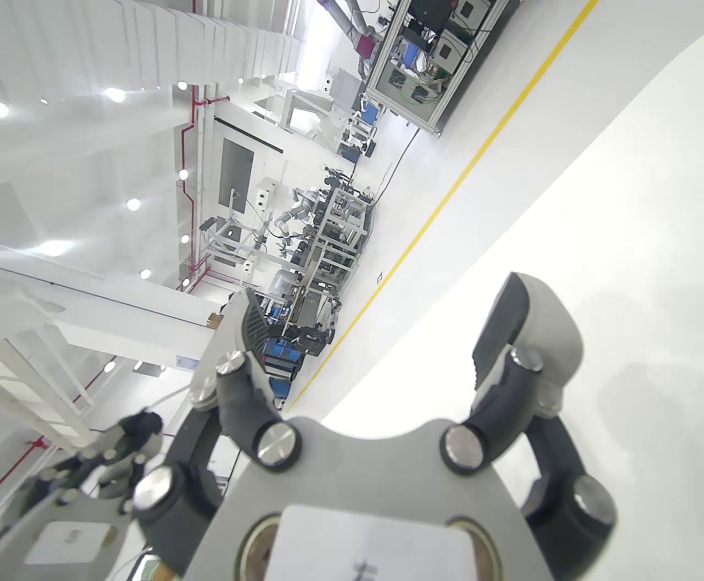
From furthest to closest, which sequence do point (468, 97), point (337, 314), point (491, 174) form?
point (337, 314) → point (468, 97) → point (491, 174)

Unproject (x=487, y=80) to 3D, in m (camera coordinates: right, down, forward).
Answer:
(0.988, -1.659, 2.124)

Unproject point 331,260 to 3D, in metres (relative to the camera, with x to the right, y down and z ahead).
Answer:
(-0.732, -0.206, 4.350)

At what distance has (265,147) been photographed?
23.006ft

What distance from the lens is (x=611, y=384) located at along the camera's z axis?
15.5 centimetres

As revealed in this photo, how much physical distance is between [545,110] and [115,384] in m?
9.588

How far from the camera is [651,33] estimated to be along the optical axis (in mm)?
926

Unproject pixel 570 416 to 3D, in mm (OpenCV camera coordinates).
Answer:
(136, 99, 169)

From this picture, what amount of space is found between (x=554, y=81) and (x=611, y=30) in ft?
0.846

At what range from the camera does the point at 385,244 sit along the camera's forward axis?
10.394 feet

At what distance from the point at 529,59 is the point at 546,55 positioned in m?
0.186

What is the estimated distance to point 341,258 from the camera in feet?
14.451

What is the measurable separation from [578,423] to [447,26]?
310.9cm

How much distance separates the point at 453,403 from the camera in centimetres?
26.6

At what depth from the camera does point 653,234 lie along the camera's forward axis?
0.164m

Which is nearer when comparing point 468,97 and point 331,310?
point 468,97

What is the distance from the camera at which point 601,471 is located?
0.474 ft

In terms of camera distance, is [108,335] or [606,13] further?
[108,335]

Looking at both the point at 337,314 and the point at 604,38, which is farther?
the point at 337,314

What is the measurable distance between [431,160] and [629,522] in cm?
299.4

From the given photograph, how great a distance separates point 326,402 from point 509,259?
10.905 feet

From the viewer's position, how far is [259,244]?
182.37 inches

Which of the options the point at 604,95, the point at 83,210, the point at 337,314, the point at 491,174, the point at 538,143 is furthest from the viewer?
the point at 83,210
